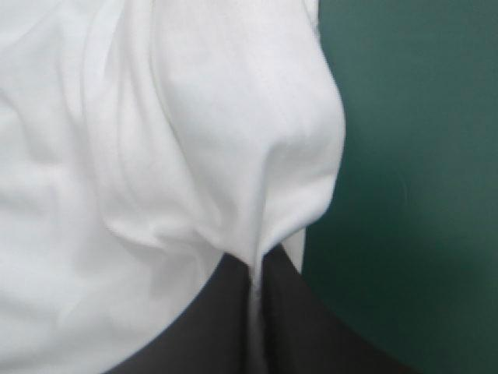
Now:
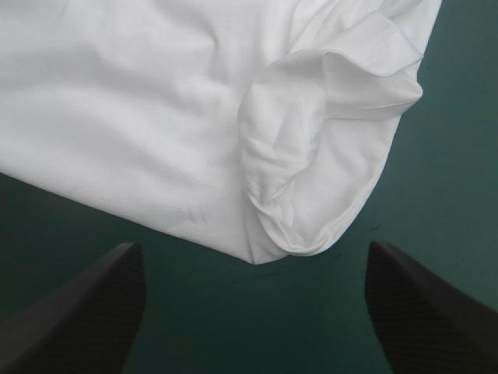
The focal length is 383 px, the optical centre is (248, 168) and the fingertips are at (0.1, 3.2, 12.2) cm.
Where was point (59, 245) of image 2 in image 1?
out of view
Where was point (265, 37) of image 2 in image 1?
[66, 86]
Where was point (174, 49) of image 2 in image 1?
out of view
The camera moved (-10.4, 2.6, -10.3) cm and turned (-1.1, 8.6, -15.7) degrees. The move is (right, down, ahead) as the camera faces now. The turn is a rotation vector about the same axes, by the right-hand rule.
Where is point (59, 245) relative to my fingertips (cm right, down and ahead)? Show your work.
Same point in image 1: out of view, so can't triangulate
Depth by eye ≈ 31.1 cm
Right of the camera ≈ -15.1 cm
Down from the camera ≈ 6.2 cm
Offset = (right, down, depth) - fingertips = (-15.1, 6.2, 31.1) - (0.1, 3.2, 12.2) = (-15.2, 3.0, 18.9) cm
Between the fingers? no
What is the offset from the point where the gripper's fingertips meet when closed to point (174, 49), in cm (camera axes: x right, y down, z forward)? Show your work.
Same point in image 1: out of view, so can't triangulate
Depth by eye ≈ 28.1 cm
Right of the camera = (x - centre x) × depth / focal length = (174 - 248) × 28.1 / 383 = -5.4 cm
Down from the camera = (y - centre y) × depth / focal length = (49 - 168) × 28.1 / 383 = -8.7 cm
Offset = (right, down, depth) - fingertips = (-5.4, -8.7, 28.1) - (0.1, 3.2, 12.2) = (-5.5, -11.9, 15.9) cm
Between the fingers? no
